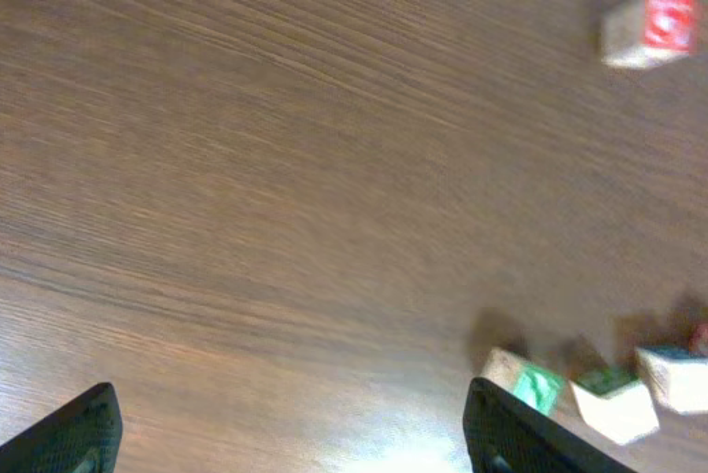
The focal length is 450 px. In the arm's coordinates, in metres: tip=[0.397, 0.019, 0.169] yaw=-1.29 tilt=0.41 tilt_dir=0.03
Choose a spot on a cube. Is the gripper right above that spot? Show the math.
Cube: pixel (612, 396)
Going straight down, the gripper lands at: (263, 285)
Gap right in the image ≈ 0.218 m
Gap up in the image ≈ -0.069 m
Image right, in the arm's axes = (cos(yaw), sin(yaw)) = (cos(-1.29), sin(-1.29)) = (0.277, -0.961)
Image up, in the arm's axes = (-sin(yaw), cos(yaw)) = (0.961, 0.277)
Move = gap right · image right + gap up · image up = 0.218 · (0.277, -0.961) + (-0.069) · (0.961, 0.277) = (-0.006, -0.229) m
Goal = tip + move = (0.397, 0.019) + (-0.006, -0.229) = (0.391, -0.210) m
Distance to move = √((-0.006)² + (-0.229)²) = 0.229 m
Lined up (within 0.02 m)? 0.229 ≥ 0.02, so no
